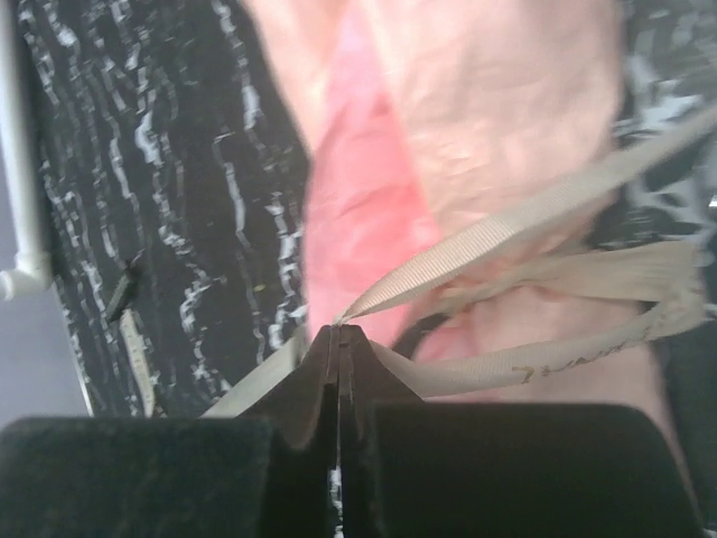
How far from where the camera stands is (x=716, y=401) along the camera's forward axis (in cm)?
20.6

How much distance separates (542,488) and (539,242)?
0.17 meters

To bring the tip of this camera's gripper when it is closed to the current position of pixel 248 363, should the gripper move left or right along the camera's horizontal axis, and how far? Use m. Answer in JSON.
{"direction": "left", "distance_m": 0.083}

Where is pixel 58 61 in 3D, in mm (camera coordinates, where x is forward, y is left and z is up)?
(444, 279, 194)

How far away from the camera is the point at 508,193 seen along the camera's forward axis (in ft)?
0.58

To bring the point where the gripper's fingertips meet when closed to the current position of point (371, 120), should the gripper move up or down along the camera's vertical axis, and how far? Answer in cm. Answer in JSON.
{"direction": "up", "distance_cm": 8.0}

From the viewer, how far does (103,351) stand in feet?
1.73

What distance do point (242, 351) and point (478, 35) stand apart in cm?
29.5

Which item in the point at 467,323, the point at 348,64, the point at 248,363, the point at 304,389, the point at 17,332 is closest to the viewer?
the point at 304,389

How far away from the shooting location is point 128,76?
1.276ft

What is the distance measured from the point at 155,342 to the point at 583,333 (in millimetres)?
389

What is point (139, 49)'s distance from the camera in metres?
0.37

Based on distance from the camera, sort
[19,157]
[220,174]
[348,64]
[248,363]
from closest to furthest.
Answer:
[348,64], [220,174], [248,363], [19,157]

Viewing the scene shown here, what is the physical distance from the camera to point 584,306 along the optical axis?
0.20m

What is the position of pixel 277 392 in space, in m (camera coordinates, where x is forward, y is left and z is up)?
(0.091, 0.015, -0.023)

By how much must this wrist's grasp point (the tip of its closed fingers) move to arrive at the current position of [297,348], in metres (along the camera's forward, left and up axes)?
(0.192, 0.038, -0.035)

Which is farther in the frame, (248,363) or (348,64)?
(248,363)

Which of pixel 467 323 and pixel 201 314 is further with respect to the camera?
pixel 201 314

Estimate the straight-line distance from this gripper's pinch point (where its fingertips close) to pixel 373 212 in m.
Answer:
0.08

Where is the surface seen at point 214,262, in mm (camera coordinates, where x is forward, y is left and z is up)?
(378, 113, 5)

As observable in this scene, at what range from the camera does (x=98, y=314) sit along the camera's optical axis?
1.683 feet

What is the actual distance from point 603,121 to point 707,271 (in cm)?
8.3

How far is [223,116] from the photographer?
0.34 metres

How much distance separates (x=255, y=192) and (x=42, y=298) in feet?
1.36

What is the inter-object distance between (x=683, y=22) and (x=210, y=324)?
35.5cm

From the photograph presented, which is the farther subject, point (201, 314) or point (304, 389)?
point (201, 314)

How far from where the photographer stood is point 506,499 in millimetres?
30
